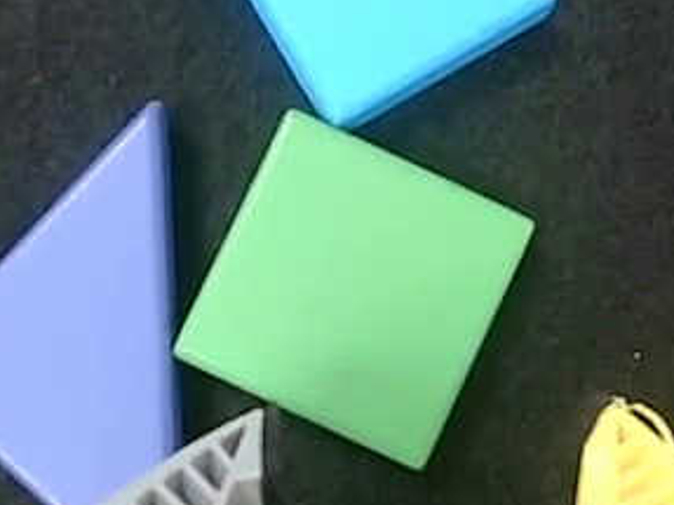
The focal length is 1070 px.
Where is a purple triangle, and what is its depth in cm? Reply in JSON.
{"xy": [57, 332], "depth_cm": 13.2}
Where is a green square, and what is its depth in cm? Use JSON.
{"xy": [353, 287], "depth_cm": 13.2}
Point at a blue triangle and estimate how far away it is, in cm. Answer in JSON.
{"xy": [379, 10], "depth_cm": 13.6}
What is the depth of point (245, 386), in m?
0.132
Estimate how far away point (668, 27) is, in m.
0.144
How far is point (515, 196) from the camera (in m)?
0.143
